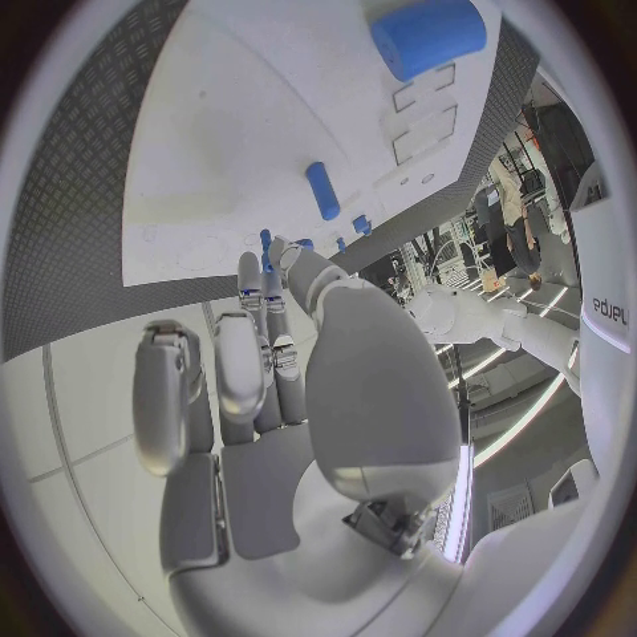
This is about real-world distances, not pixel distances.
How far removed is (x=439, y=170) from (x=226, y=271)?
351 millimetres

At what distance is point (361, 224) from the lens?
255 mm

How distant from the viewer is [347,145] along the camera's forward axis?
12.9 cm

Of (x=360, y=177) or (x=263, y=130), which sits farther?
(x=360, y=177)

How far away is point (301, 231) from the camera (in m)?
0.24

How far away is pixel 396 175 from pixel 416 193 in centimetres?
9.4

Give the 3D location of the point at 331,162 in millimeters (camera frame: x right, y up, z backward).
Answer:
(17, 116, -143)

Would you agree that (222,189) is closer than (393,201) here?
Yes

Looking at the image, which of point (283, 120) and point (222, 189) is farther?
point (222, 189)

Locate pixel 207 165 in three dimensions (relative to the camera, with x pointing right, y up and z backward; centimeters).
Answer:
(-7.0, 8.2, -9.1)

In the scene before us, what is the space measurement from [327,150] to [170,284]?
23.7 cm

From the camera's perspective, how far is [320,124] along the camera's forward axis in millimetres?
101

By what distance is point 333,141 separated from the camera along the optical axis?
0.12 metres

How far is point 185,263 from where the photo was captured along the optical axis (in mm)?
175

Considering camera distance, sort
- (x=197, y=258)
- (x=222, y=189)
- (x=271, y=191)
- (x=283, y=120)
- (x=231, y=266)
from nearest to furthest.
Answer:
(x=283, y=120) < (x=222, y=189) < (x=271, y=191) < (x=197, y=258) < (x=231, y=266)

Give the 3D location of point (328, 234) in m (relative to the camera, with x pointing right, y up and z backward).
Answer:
(0.027, 0.113, -0.290)

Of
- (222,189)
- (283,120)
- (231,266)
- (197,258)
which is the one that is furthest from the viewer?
(231,266)

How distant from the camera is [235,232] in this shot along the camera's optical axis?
178 mm

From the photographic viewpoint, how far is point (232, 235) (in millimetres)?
180

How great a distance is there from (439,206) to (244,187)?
1.522 feet

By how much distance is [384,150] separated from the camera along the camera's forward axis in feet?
0.47

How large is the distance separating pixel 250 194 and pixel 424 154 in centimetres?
19.6

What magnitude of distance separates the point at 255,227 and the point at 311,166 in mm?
86
